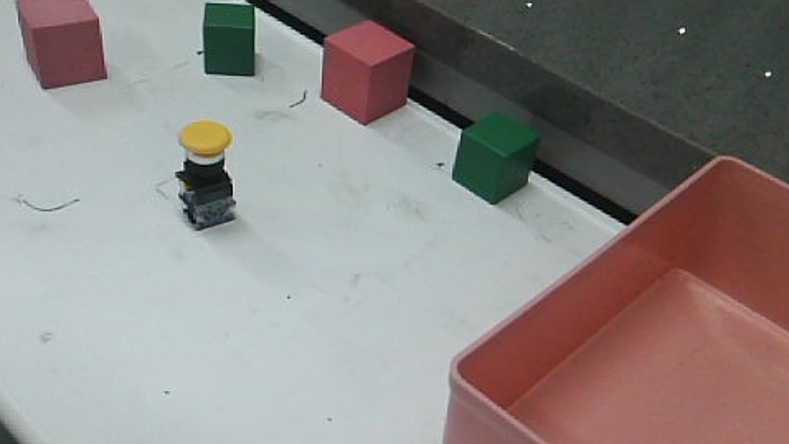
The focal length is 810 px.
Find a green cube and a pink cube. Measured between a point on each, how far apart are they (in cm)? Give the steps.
Green cube: at (499, 146), depth ≈ 65.9 cm
Pink cube: at (367, 71), depth ≈ 71.1 cm
Difference in the image plane ≈ 13.0 cm
Depth difference = 71.1 - 65.9 = 5.2 cm
Straight-line distance = √(difference in the image plane² + depth difference²) = √(13.0² + 5.2²) = 14.0 cm
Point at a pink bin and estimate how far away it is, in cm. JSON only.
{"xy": [652, 429], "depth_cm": 53.2}
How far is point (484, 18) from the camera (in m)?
0.703
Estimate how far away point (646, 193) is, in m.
0.653
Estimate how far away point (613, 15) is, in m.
0.723
